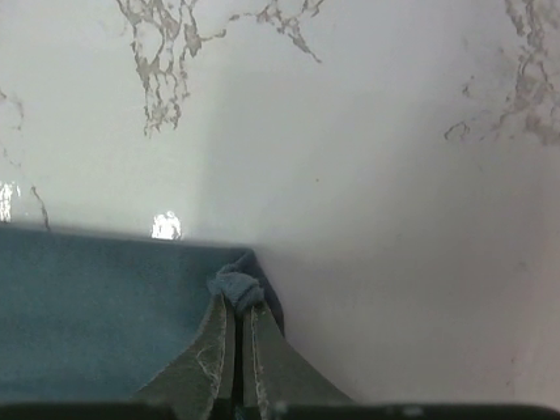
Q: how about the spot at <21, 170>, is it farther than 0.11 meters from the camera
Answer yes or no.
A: yes
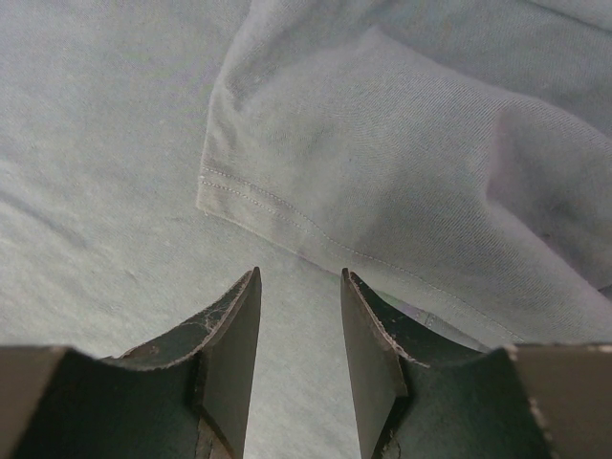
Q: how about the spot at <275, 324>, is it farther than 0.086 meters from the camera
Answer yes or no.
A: yes
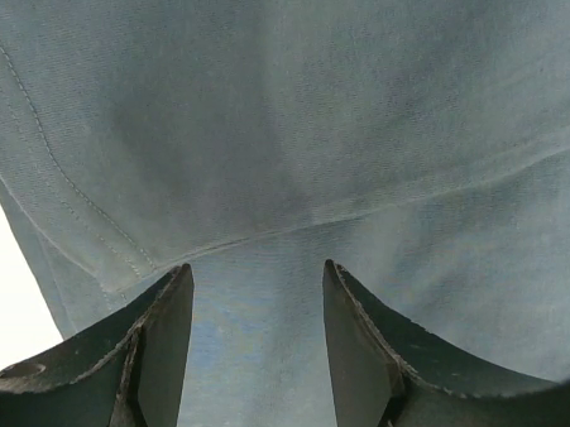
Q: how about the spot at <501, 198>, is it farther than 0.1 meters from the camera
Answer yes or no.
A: yes
